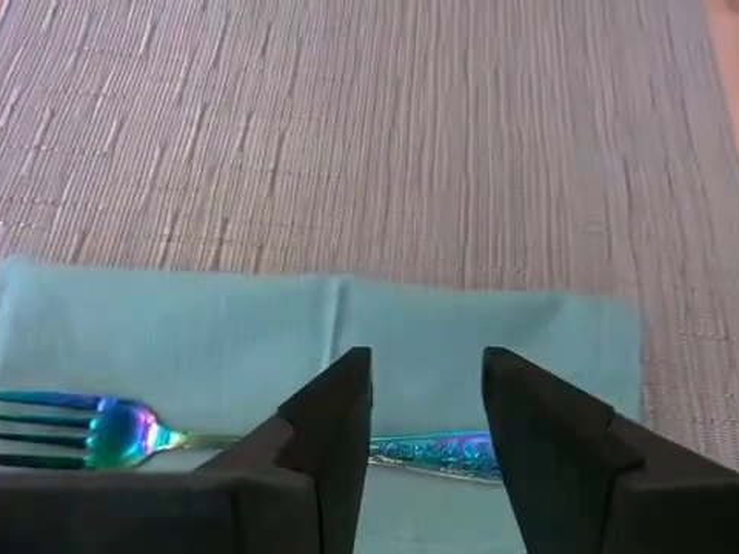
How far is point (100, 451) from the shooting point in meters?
0.16

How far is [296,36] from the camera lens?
0.844 feet

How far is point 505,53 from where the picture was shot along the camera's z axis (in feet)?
0.89

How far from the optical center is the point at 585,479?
0.204 feet

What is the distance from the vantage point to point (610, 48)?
0.923 ft

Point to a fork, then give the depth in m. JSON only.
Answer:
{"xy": [117, 436], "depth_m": 0.162}

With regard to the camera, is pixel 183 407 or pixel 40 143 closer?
pixel 183 407

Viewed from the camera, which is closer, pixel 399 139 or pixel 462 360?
pixel 462 360

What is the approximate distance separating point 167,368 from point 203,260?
0.165 feet

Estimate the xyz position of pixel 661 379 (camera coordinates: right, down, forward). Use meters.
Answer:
(0.124, 0.044, 0.207)

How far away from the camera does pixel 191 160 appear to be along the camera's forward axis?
0.22 meters

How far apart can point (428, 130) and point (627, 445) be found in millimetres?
203

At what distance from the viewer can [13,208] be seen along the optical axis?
0.20 metres

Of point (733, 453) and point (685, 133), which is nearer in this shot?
point (733, 453)

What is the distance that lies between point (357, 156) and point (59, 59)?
148 mm

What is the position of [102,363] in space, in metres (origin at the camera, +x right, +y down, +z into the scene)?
(-0.091, 0.030, 0.171)

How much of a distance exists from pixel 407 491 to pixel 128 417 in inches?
3.76

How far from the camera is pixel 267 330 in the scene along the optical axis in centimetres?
17.4
